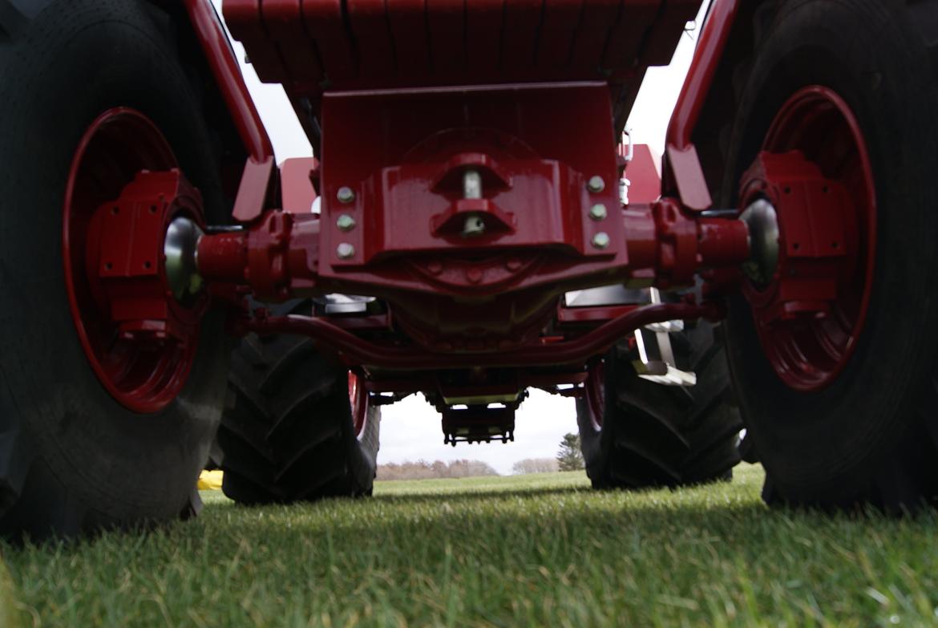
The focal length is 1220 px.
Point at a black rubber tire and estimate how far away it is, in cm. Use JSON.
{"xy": [293, 424], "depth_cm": 497.7}
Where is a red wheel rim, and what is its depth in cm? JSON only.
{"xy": [854, 277], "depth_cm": 327.0}
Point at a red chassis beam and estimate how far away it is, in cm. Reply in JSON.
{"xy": [479, 228], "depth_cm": 308.3}
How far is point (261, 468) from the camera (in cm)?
504.8
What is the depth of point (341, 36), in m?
3.082
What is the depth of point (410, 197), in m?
3.158
